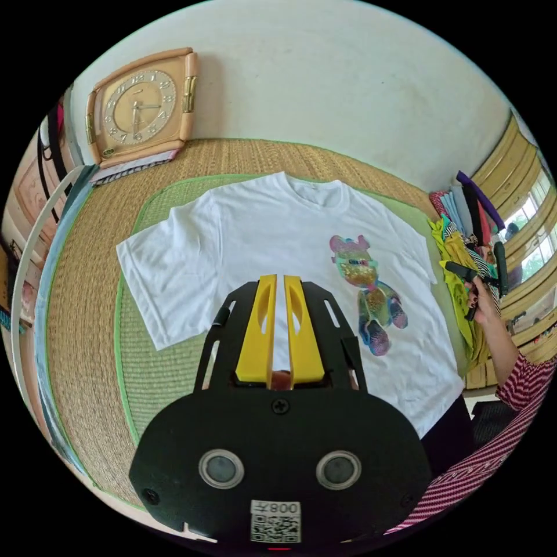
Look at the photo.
<question>Check which of the surface at <285, 243> and the surface at <190, 250> is farther from the camera.</question>
<answer>the surface at <285, 243></answer>
<question>Depth estimate for the surface at <394, 321>, please. No need to be exact.</question>
<answer>30 cm</answer>
<question>Of the two, the surface at <383, 370> and the surface at <319, 209>, which is closest to the camera?</question>
<answer>the surface at <383, 370></answer>
<question>What's the camera depth reading for the surface at <174, 260>? No need to be exact.</question>
<answer>25 cm</answer>
<question>I want to know how far the surface at <235, 368> is from the camera. No need to be exact.</question>
<answer>6 cm</answer>
